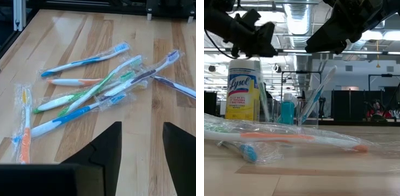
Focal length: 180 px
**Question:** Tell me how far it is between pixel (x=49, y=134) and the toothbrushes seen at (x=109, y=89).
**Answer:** The direct distance between pixel (x=49, y=134) and the toothbrushes seen at (x=109, y=89) works out to 11.8 centimetres.

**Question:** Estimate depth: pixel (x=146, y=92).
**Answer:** The camera depth at pixel (x=146, y=92) is 31.0 centimetres.

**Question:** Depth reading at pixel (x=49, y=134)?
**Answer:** Pixel (x=49, y=134) lies at roughly 28.4 centimetres from the camera.

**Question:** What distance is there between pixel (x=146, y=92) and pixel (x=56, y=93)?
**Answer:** Between pixel (x=146, y=92) and pixel (x=56, y=93), the distance is 16.2 centimetres.

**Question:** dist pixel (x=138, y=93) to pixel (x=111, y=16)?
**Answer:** From pixel (x=138, y=93) to pixel (x=111, y=16) it is 26.6 centimetres.

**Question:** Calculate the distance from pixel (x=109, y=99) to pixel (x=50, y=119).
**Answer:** Measured point to point, pixel (x=109, y=99) and pixel (x=50, y=119) are 9.9 centimetres apart.

